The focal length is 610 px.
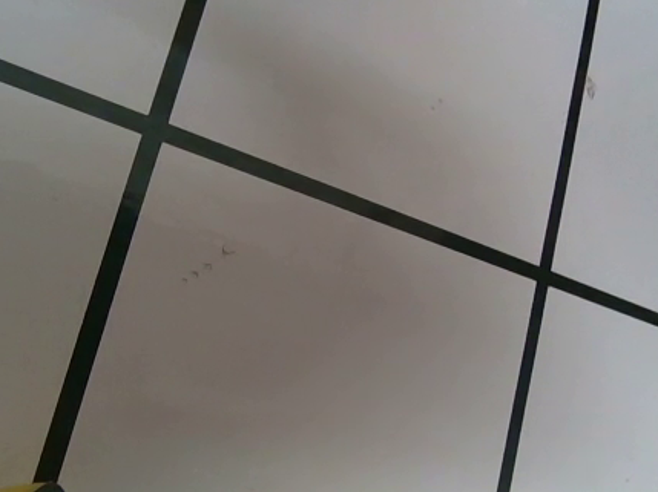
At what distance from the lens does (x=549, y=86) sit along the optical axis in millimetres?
162

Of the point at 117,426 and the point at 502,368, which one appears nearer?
the point at 117,426

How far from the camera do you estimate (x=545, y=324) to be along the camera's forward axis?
0.152 metres

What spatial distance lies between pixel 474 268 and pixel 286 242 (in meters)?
0.048

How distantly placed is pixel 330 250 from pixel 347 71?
41 millimetres

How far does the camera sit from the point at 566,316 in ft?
0.508

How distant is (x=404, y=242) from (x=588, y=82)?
0.249 feet

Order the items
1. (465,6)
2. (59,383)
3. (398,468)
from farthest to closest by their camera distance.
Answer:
(465,6), (398,468), (59,383)

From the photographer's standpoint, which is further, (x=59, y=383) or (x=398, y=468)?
(x=398, y=468)

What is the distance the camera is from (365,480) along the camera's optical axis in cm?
12.8

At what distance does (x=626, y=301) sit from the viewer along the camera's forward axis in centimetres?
16.4

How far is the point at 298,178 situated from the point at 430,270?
3.7 centimetres

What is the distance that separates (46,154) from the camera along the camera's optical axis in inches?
4.49

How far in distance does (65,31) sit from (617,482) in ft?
0.550

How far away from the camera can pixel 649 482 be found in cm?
15.9

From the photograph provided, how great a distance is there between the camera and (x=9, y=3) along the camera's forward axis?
11.5 centimetres

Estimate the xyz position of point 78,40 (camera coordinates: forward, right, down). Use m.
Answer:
(0.119, -0.047, -0.038)

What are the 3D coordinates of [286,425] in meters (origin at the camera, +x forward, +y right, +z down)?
(0.123, -0.009, 0.037)

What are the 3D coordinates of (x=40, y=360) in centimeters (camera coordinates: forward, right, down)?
(10.9, -5.1, 2.1)

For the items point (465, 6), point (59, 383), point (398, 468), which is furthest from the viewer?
point (465, 6)

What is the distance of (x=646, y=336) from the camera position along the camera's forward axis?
165mm

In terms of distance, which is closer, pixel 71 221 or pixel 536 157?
pixel 71 221

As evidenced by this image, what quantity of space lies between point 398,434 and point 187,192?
6.9cm
